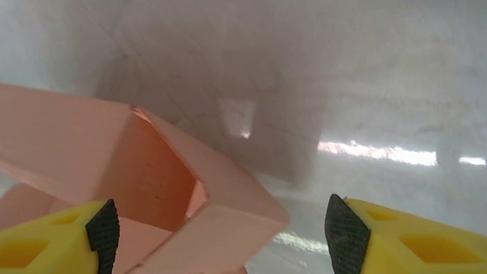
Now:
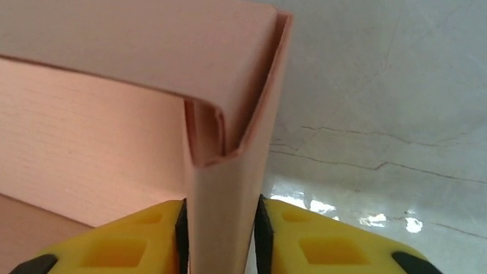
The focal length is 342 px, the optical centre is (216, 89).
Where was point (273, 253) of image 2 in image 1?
on the gripper
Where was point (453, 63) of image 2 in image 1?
[372, 29]
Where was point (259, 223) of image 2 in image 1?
on the gripper
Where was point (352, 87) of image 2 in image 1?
[316, 49]
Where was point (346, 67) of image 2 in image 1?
[311, 38]
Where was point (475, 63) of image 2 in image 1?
[384, 27]
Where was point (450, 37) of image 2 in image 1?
[367, 13]
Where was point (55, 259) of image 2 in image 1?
on the gripper
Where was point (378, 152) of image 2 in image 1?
[338, 88]
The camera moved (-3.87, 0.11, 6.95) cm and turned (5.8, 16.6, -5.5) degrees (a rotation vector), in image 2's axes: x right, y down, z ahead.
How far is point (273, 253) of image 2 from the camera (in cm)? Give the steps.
Match in image 1: it moves with the camera, so can't triangulate
Depth by eye: about 6.6 cm
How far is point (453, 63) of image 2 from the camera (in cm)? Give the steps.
Match in image 1: (372, 29)
Lens distortion: small
With the camera's turn undone = (372, 29) rotated by (-5.8, -16.6, 5.5) degrees = (266, 77)
Parallax in x = 266 - 453 = -187 px
Pixels from centre = 266 - 216 = 50 px
Depth = (focal length * move right - pixels from centre * move ahead) / parallax = (342 * (-3.87) - 50 * 6.95) / (-187) = (-1323.54 - 347.5) / (-187) = -1671.04 / (-187) = 8.9 cm
